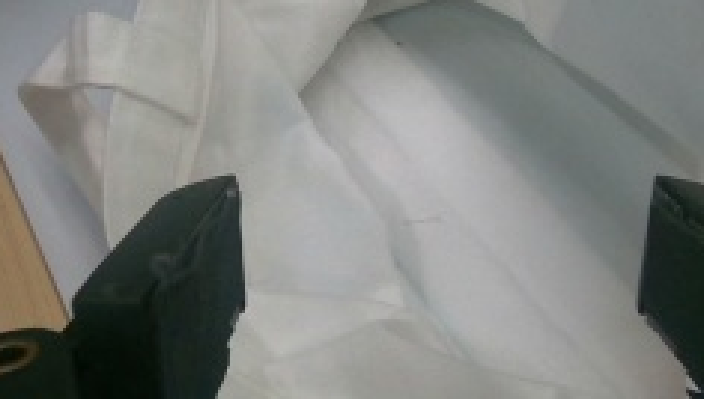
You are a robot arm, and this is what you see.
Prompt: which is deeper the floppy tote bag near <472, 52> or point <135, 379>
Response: The floppy tote bag near <472, 52>

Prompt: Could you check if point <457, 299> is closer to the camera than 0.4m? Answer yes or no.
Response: Yes

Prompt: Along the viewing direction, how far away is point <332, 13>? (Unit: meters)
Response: Approximately 0.276m

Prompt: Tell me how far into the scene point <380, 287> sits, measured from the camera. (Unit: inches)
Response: Approximately 9.2in

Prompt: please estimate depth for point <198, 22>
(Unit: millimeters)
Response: Approximately 229mm

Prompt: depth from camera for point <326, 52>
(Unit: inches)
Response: Approximately 11.0in

